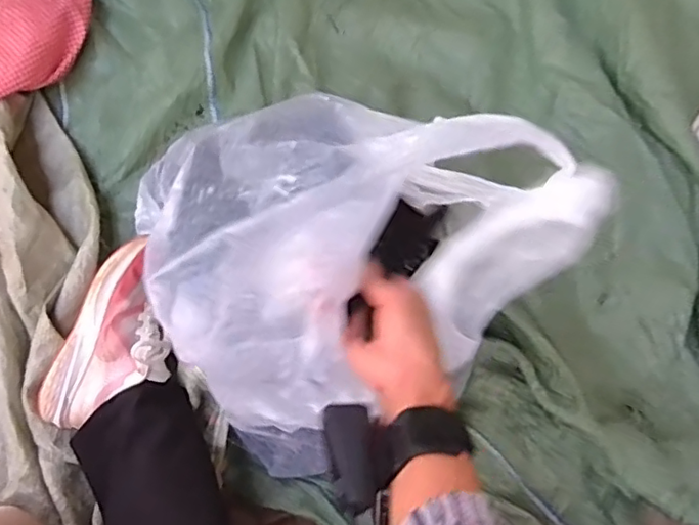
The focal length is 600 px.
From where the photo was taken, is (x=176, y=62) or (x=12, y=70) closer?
(x=12, y=70)

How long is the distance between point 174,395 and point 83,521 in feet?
0.536

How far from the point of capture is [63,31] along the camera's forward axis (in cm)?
74.8

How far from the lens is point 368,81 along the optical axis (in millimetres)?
879

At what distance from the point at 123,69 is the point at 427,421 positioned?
64.7 cm

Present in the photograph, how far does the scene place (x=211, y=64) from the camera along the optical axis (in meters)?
0.797

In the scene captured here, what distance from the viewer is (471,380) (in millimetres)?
705

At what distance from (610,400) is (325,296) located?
0.432 m

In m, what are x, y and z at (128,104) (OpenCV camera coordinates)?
(-0.304, -0.216, 0.772)

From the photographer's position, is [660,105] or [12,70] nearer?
[12,70]

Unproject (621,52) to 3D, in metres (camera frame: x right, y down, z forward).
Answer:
(0.325, -0.266, 0.859)

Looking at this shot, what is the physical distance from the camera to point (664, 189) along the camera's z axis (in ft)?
2.496

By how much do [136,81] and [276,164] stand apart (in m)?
0.284

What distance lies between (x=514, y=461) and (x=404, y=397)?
0.348 meters

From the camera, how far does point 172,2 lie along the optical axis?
843 mm

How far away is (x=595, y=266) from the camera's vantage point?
0.773 metres

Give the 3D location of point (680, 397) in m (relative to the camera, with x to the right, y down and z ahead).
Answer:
(0.342, 0.147, 0.752)

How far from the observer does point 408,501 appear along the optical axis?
0.399 meters

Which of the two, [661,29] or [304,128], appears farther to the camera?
[661,29]

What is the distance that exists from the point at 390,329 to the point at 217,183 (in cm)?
30.6

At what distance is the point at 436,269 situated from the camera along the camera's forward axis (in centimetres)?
52.5
